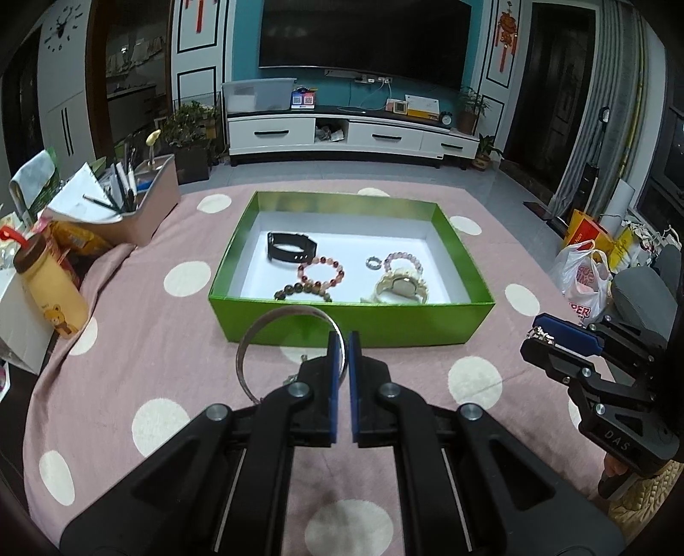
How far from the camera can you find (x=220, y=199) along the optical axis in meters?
0.47

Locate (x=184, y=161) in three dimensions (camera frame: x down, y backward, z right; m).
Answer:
(-0.717, -1.382, -1.029)

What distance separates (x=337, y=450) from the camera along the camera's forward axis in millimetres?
191

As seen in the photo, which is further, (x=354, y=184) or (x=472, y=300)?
(x=354, y=184)

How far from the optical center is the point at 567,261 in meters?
0.74

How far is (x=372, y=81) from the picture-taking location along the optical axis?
5.496ft

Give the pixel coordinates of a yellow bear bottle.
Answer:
(56, 295)

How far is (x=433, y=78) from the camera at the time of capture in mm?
1676

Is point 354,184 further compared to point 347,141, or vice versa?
point 347,141

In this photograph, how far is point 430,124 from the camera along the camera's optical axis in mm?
1769

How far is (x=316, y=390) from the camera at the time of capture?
82 mm

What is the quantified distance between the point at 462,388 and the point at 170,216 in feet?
1.80

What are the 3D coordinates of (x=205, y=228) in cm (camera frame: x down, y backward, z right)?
(-7.4, -40.5, -23.4)

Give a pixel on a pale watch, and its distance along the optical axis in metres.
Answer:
(402,289), 0.318 metres

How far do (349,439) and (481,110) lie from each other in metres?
2.66

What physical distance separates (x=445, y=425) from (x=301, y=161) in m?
1.96

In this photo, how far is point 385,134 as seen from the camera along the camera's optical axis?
175.5 centimetres

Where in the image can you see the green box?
[351,325]

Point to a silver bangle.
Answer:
[273,317]

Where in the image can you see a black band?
(291,248)

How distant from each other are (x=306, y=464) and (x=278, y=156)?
6.284 ft

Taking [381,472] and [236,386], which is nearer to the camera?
[381,472]
